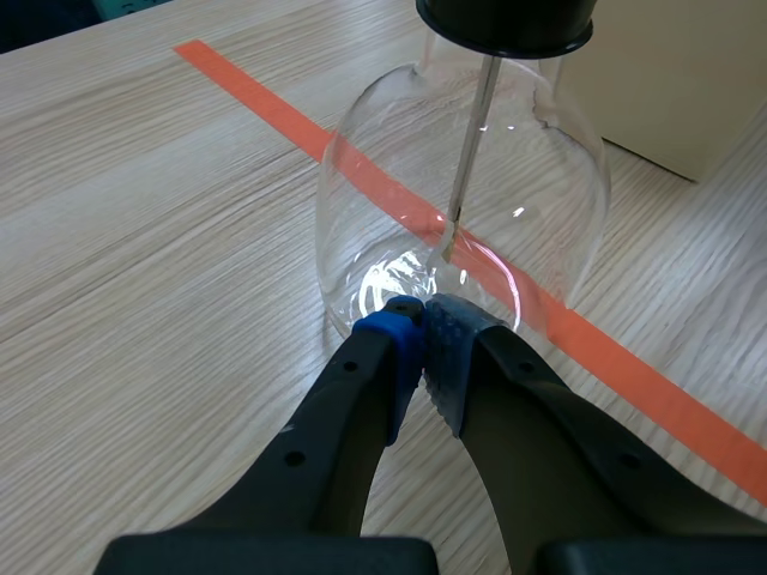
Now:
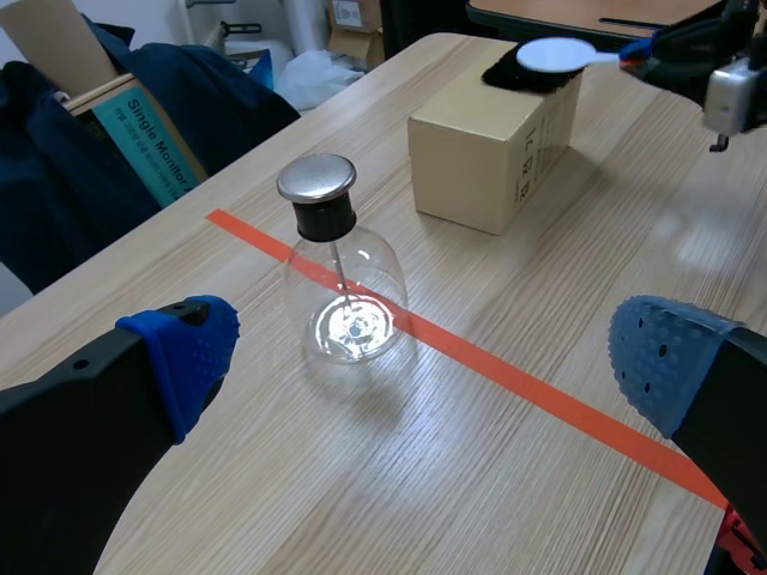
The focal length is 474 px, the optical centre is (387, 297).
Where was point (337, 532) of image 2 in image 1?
out of view
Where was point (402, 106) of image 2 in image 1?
out of view
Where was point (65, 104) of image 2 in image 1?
out of view
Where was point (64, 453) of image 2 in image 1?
on the gripper
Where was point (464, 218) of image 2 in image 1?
[640, 141]
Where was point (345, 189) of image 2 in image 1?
out of view
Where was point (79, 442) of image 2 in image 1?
on the gripper
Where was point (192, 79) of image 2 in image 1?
out of view
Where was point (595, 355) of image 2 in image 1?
out of view
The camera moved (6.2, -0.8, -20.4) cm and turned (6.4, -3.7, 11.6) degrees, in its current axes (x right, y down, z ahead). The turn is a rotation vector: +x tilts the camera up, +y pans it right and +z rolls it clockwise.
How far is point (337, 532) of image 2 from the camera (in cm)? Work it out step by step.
In image 1: out of view, so can't triangulate
Depth ~ 29.7 cm
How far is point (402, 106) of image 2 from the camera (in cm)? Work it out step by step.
In image 1: out of view, so can't triangulate
Depth ~ 63.9 cm
